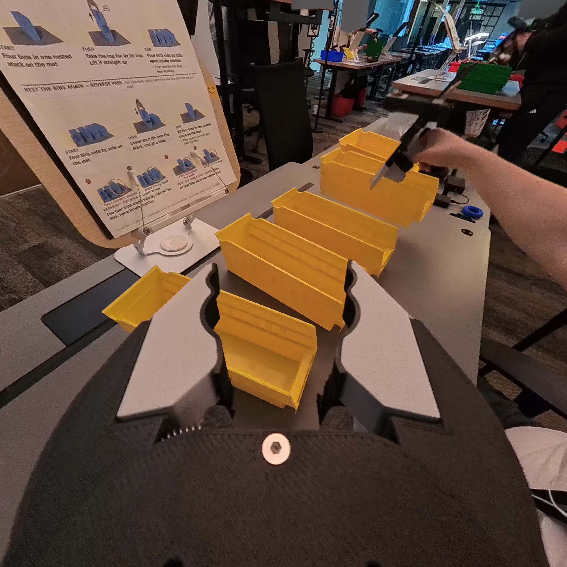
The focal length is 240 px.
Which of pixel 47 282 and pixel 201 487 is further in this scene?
pixel 47 282

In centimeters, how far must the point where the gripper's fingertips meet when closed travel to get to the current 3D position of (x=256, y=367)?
29.1

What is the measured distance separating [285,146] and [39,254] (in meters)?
1.668

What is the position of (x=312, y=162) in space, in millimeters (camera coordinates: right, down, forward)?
(133, -559, 1100)

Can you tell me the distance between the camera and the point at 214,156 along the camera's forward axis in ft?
1.599

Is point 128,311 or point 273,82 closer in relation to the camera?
point 128,311

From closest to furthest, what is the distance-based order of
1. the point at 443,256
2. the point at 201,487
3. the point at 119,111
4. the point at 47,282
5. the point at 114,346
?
1. the point at 201,487
2. the point at 119,111
3. the point at 114,346
4. the point at 443,256
5. the point at 47,282

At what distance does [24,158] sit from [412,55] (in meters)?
6.520

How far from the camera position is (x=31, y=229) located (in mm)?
1661

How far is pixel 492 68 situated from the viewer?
142.6cm

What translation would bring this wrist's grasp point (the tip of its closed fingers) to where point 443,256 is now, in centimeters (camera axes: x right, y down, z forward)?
(43.4, -5.9, 49.1)

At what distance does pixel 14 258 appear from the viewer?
1468 mm

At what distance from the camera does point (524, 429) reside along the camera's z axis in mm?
443

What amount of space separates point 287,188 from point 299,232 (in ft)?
1.115

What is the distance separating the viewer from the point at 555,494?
1.046 feet

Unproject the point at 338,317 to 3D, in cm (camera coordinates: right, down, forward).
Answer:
(9.4, 5.8, 40.5)

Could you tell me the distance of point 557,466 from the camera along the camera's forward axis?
1.168ft

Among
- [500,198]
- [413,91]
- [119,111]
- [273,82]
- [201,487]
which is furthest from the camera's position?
[413,91]

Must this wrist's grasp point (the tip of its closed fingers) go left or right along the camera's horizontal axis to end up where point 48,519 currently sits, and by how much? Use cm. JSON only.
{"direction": "left", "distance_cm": 4.3}

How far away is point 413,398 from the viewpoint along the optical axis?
0.208ft

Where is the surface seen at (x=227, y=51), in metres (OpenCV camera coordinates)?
(-0.571, -2.350, 2.413)

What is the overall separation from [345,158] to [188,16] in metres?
2.727

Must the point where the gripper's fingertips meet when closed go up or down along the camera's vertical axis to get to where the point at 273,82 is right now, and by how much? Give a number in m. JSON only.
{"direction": "up", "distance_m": 0.822}

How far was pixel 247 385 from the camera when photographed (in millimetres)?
326

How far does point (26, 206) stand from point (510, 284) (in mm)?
3588

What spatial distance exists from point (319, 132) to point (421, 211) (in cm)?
365.2

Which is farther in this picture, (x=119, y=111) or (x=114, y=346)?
(x=114, y=346)
